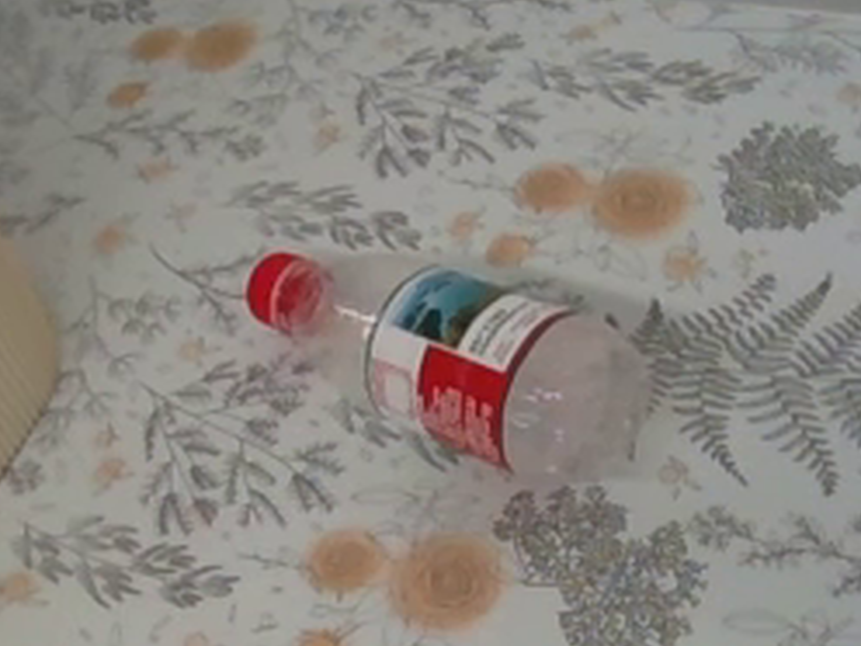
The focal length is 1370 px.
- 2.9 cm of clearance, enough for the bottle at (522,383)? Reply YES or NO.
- NO
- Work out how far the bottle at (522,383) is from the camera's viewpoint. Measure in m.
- approximately 0.465 m
